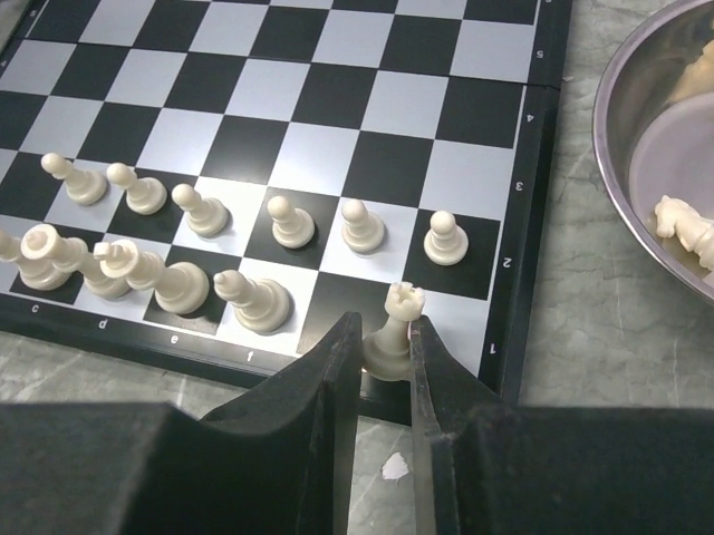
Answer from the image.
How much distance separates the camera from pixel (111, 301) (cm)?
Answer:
Approx. 19.9 cm
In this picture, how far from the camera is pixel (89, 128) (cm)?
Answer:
Approx. 23.4 cm
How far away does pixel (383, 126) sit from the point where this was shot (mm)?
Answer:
Approx. 201 mm
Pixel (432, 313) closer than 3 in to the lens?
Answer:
No
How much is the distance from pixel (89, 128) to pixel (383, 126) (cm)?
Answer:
Approx. 13.7 cm
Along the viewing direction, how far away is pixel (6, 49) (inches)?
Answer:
Approx. 10.5 in
